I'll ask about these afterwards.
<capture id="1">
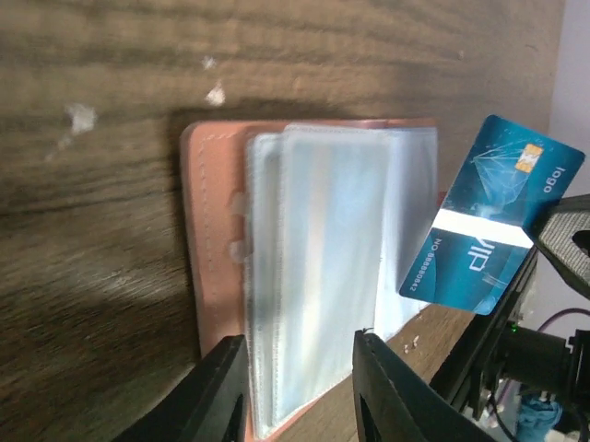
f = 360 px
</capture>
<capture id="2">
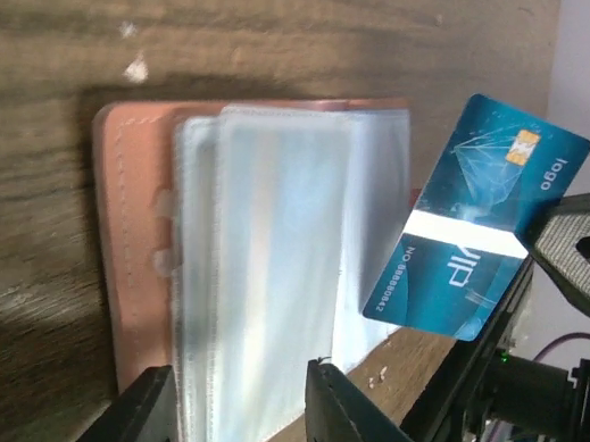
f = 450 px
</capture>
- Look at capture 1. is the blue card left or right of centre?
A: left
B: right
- B
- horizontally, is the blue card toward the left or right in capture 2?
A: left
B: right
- B
